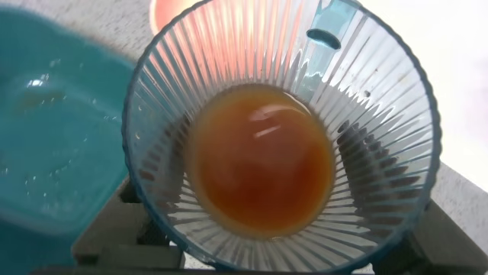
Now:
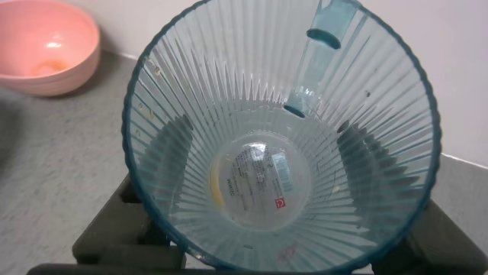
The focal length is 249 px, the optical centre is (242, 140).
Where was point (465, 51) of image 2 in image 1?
out of view
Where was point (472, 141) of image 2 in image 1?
out of view
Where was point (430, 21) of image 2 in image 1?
out of view
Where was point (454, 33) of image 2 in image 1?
out of view
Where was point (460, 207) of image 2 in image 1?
out of view
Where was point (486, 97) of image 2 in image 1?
out of view
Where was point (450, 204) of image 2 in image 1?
out of view
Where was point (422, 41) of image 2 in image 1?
out of view
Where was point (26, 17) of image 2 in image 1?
out of view
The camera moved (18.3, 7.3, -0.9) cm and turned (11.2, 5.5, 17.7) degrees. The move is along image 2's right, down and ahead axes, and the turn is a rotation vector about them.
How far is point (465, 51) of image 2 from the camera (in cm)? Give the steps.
In image 1: out of view, so can't triangulate
Depth ≈ 31.9 cm
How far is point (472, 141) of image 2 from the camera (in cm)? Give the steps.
In image 1: out of view, so can't triangulate
Depth ≈ 44.8 cm
